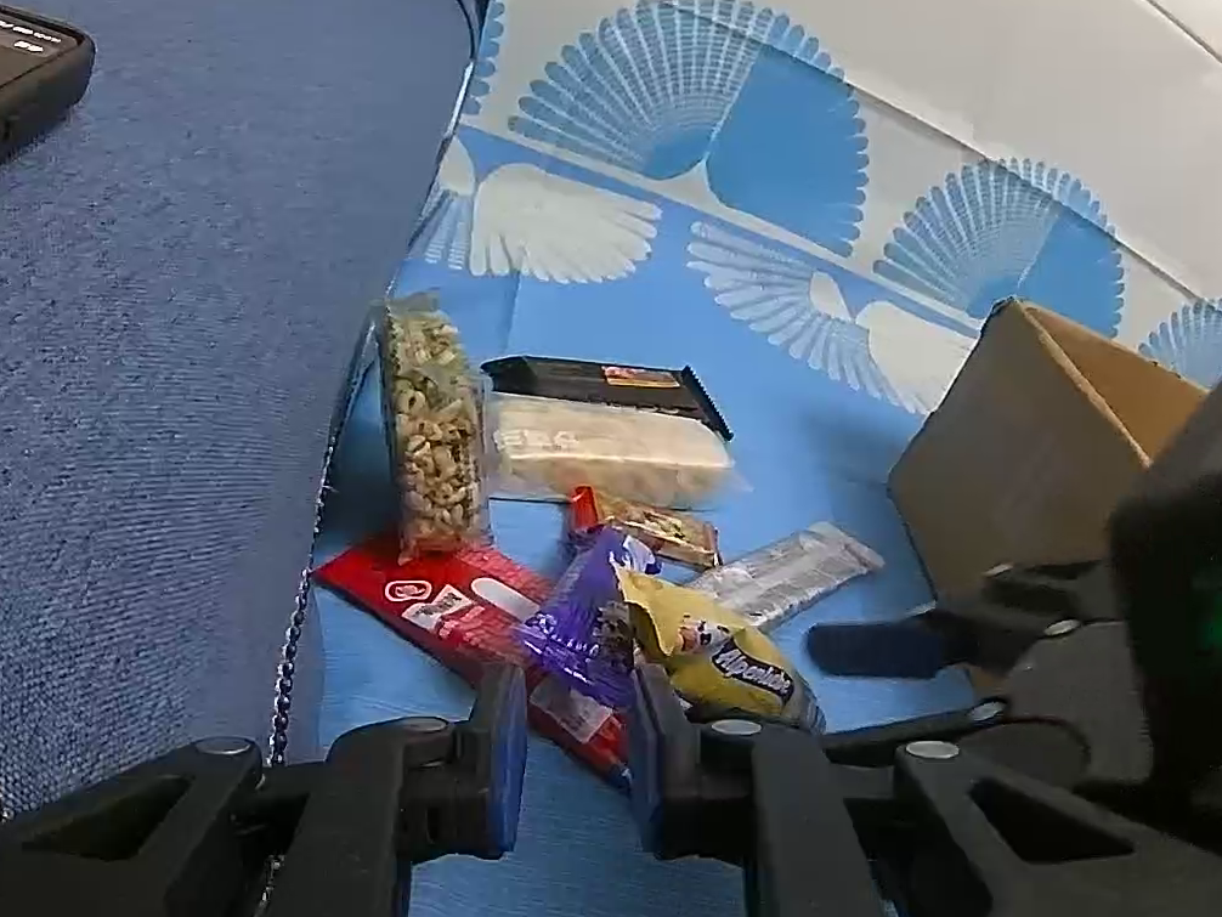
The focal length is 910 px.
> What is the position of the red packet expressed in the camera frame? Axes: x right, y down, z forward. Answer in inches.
(-1.6, 1.9, 11.7)
